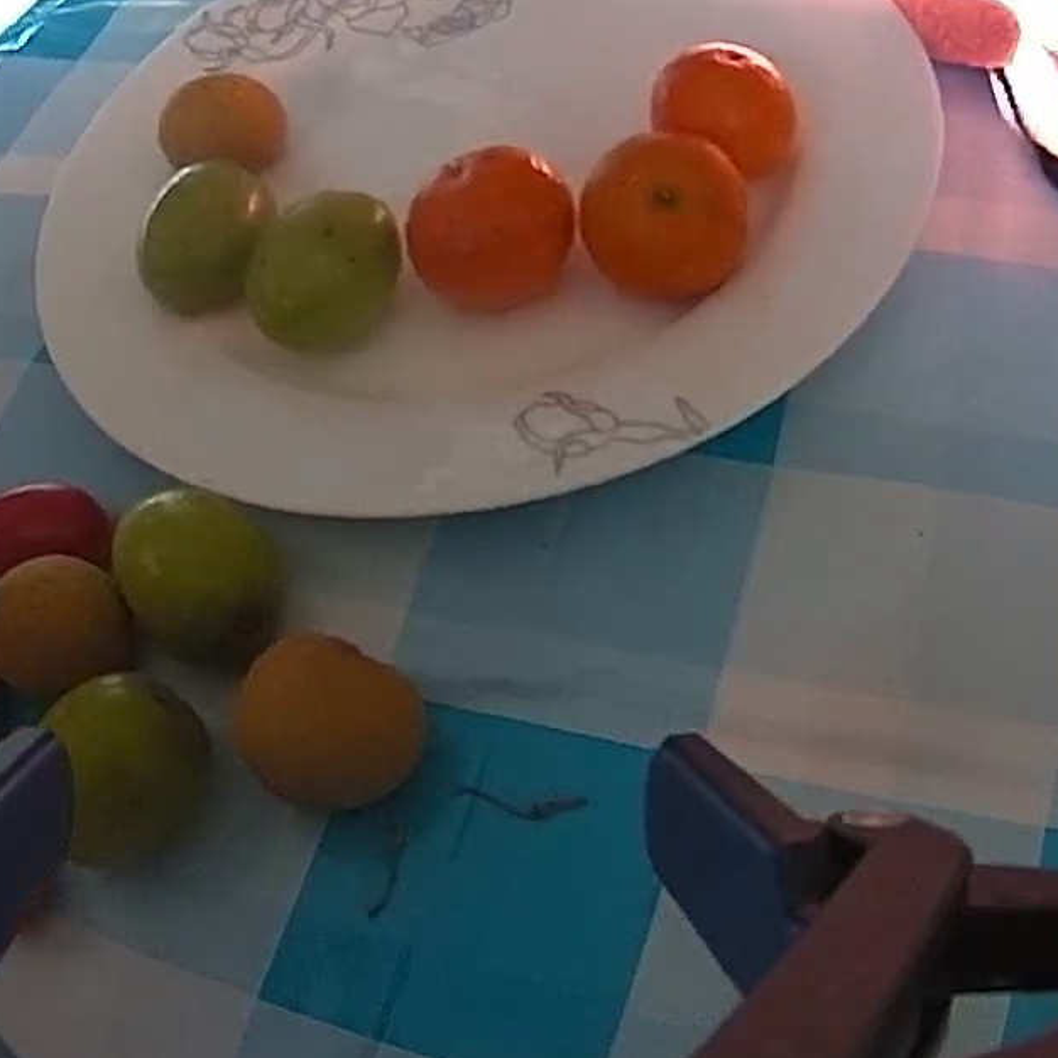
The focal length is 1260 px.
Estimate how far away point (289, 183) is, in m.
0.298
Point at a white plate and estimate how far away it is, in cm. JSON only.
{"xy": [430, 36], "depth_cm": 31.6}
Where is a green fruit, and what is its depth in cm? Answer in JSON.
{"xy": [137, 744], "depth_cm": 19.9}
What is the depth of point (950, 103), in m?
0.255
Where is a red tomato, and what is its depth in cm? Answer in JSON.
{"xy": [44, 516], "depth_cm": 24.4}
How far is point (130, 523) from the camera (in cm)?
22.6
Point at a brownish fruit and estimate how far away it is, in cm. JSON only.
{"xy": [327, 722], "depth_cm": 19.5}
